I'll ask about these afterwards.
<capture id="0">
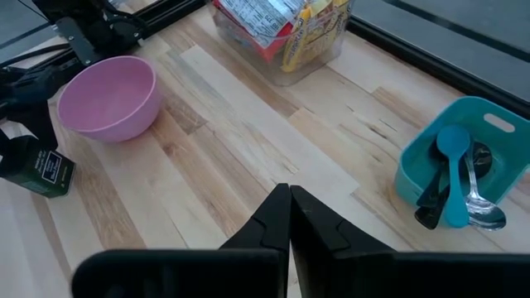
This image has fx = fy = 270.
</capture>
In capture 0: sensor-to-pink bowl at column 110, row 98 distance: 0.453 m
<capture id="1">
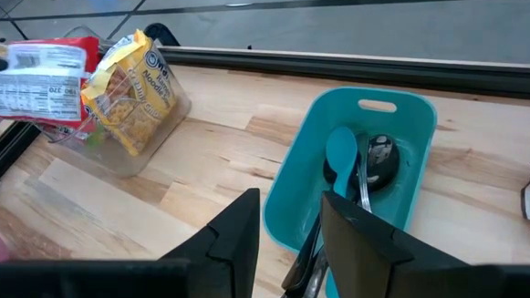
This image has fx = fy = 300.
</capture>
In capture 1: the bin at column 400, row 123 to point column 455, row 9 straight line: 1.631 m
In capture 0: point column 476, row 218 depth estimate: 0.245 m
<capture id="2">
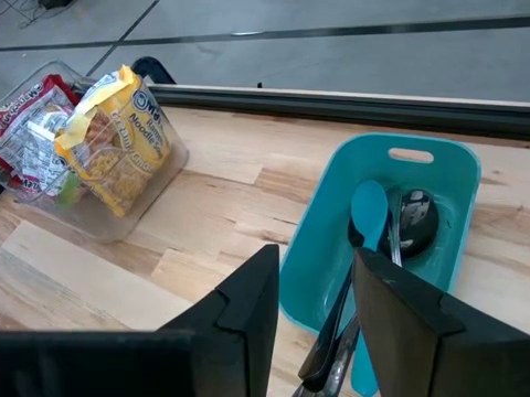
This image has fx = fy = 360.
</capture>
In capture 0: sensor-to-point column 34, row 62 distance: 0.576 m
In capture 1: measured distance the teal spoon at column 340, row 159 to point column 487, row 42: 1.473 m
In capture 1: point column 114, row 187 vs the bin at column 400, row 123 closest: the bin at column 400, row 123
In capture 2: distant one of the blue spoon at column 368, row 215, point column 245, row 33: point column 245, row 33
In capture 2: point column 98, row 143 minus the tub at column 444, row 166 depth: 0.080 m
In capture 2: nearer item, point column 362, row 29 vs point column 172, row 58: point column 362, row 29
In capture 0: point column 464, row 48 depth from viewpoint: 1.588 m
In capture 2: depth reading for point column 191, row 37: 2.598 m
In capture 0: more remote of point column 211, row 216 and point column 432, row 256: point column 211, row 216
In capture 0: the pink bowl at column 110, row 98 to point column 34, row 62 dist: 0.285 m
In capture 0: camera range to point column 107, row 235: 0.357 m
